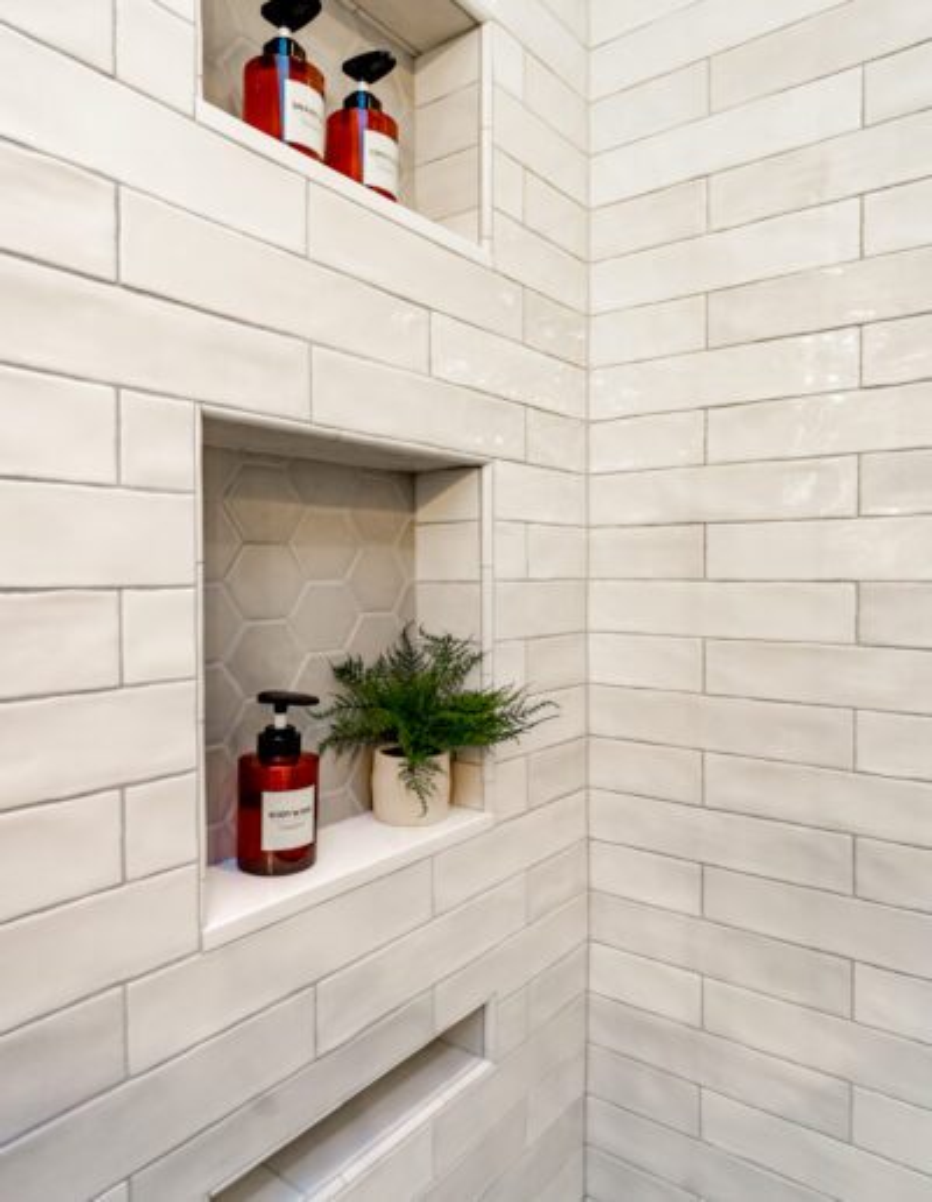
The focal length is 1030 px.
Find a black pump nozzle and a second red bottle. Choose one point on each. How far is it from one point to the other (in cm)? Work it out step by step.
Black pump nozzle: at (283, 730), depth ≈ 105.8 cm
Second red bottle: at (366, 129), depth ≈ 112.9 cm
Gap across the image ≈ 65.7 cm
Depth gap = 112.9 - 105.8 = 7.1 cm
Total distance = sqrt(gap across the image^2 + depth gap^2) = sqrt(65.7^2 + 7.1^2) = 66.1 cm
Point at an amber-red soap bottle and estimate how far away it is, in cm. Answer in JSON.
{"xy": [278, 795], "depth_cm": 104.2}
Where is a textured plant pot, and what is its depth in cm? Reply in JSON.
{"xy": [401, 795], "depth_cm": 121.2}
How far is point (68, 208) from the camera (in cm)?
83.2
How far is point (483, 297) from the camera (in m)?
1.238
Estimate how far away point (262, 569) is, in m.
1.147
